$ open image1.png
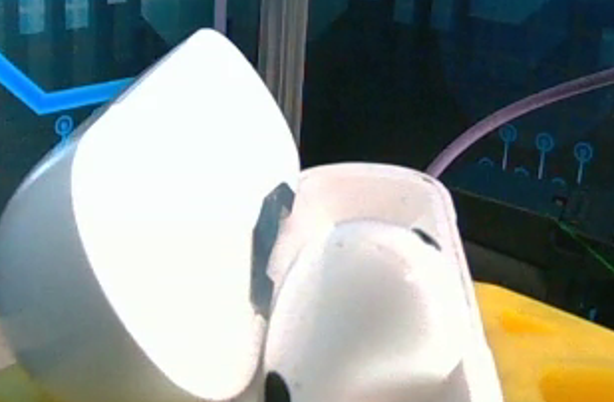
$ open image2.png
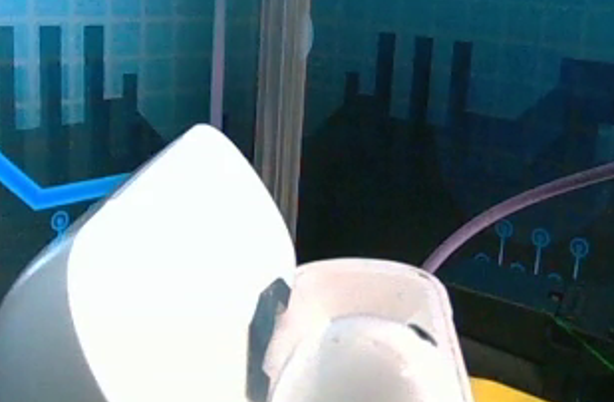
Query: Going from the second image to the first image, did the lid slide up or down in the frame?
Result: Up.
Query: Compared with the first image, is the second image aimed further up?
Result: Yes.
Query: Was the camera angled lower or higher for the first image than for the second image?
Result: Lower.
